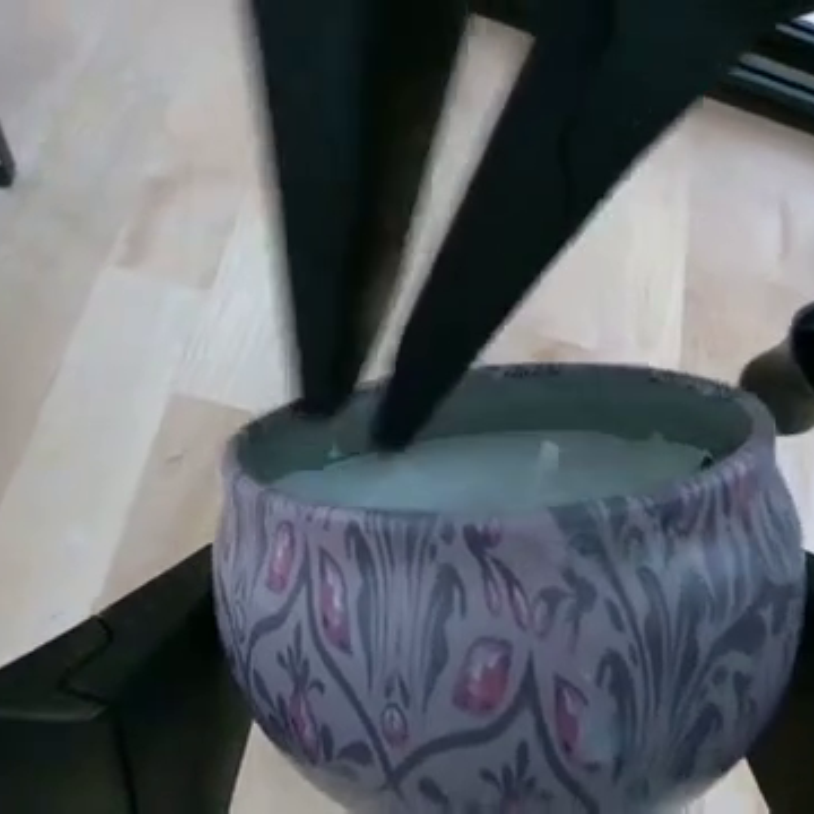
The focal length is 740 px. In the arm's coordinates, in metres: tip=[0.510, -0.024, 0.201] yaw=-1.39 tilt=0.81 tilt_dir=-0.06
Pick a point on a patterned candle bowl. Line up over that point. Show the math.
Patterned candle bowl: at (509, 611)
Going straight down, the gripper lands at: (302, 671)
Error right in the image: about -0.014 m, ignoring height (the point only appears right of the landing spot because of the viewpoint)
Error up in the image: about -0.019 m, ignoring height (the point only appears above the landing spot because of the viewpoint)
Image right, in the arm's axes = (cos(yaw), sin(yaw)) = (cos(-1.39), sin(-1.39)) = (0.180, -0.984)
Image up, in the arm's axes = (-sin(yaw), cos(yaw)) = (0.984, 0.180)
Move = error right * image right + error up * image up = -0.014 * (0.180, -0.984) + (-0.019) * (0.984, 0.180) = (-0.021, 0.010) m
New position = tip + move = (0.510, -0.024) + (-0.021, 0.010) = (0.489, -0.014) m
Length of the move = sqrt((-0.021)^2 + 0.010^2) = 0.023 m
Already lined up (within 0.02 m)? 0.023 >= 0.02, so no
